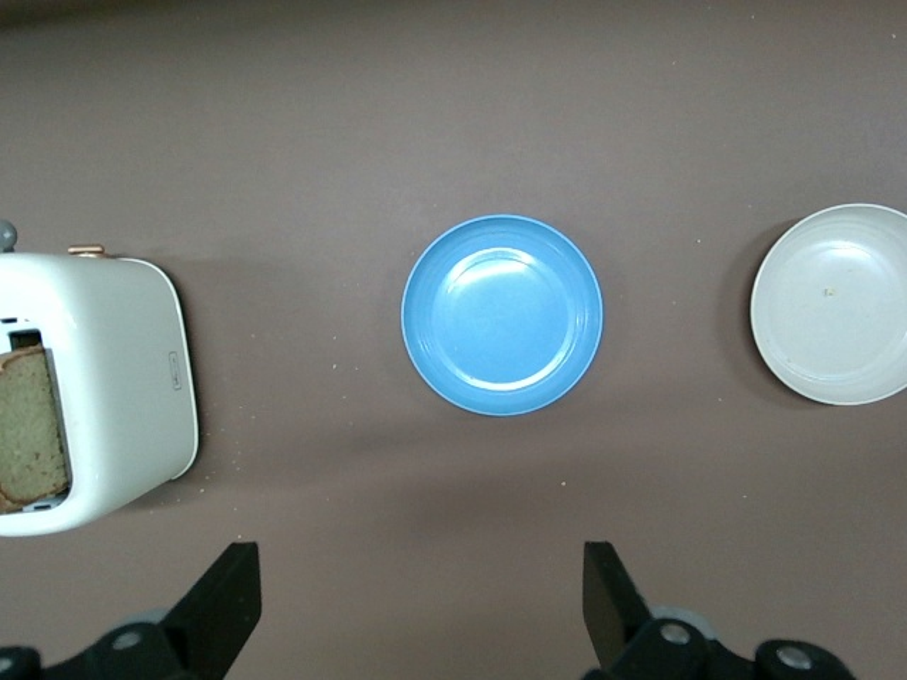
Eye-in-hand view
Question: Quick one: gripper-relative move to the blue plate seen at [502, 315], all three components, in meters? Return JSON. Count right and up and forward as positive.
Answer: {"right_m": 0.054, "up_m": 0.059, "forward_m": 0.404}

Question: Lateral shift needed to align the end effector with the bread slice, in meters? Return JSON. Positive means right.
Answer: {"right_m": -0.300}

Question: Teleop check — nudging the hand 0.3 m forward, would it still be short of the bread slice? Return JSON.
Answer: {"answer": false}

